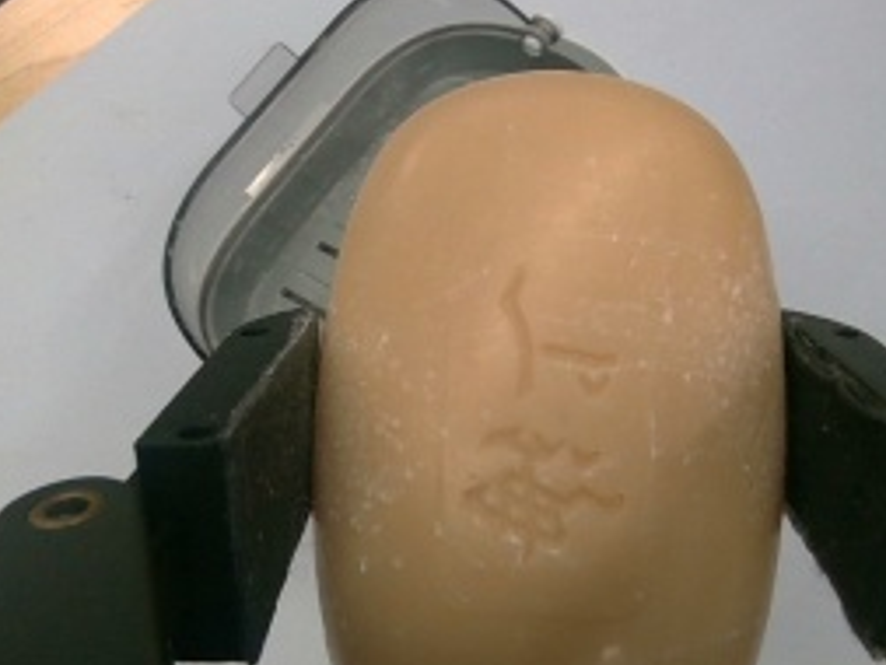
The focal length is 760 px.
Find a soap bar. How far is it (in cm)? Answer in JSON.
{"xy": [548, 456], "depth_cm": 7.5}
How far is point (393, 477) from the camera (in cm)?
7.9
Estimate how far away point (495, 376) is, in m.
0.076
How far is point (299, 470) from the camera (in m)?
0.088
